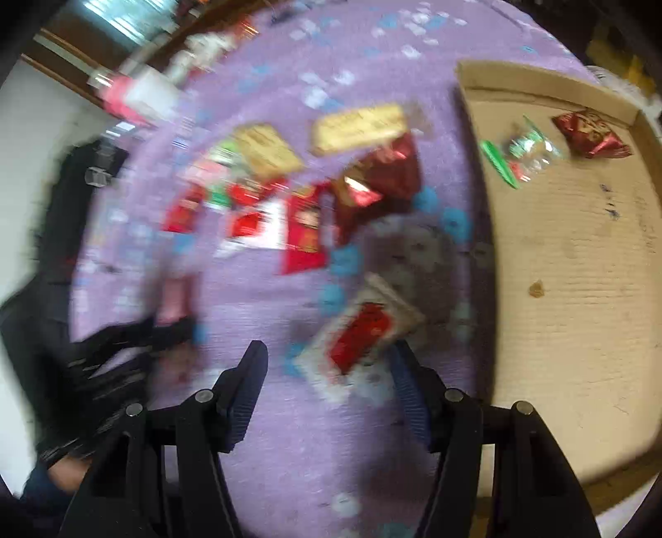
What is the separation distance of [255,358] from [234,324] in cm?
8.1

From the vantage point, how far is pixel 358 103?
17.8 cm

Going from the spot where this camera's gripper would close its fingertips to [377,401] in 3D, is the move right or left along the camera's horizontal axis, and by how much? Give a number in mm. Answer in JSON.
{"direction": "right", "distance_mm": 27}

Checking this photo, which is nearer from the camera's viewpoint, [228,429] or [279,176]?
[228,429]

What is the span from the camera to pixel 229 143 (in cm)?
19.2

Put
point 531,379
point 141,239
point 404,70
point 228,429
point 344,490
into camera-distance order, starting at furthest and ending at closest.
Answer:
1. point 141,239
2. point 404,70
3. point 344,490
4. point 531,379
5. point 228,429

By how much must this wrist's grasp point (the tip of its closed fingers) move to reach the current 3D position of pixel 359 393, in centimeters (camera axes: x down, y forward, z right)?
(3.0, 0.7, 1.6)

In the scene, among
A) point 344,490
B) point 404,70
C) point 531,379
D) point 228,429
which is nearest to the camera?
point 228,429

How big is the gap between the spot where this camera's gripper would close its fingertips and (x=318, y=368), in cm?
2.7

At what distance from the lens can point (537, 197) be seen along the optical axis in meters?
0.114

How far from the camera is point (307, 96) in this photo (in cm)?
19.9

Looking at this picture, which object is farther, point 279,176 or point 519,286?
point 279,176

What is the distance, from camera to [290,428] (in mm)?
144

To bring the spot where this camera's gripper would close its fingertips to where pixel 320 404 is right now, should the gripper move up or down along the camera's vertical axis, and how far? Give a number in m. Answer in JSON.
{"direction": "down", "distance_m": 0.041}

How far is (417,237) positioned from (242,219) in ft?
0.381

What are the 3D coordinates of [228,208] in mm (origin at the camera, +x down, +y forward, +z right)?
(-52, 174, -75)

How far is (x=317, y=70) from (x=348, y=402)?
0.304 m

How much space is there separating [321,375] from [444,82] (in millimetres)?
253

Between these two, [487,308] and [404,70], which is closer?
[487,308]

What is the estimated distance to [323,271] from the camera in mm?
158

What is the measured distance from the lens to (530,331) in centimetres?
10.6

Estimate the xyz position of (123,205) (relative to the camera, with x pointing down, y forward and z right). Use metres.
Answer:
(-0.114, 0.288, -0.321)

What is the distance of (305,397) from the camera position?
146 millimetres

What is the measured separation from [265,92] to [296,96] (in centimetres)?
5.1

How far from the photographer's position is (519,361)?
0.105 meters

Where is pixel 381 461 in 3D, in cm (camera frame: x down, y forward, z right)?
(11.0, 12.2, 3.1)

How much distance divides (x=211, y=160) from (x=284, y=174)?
3.22 inches
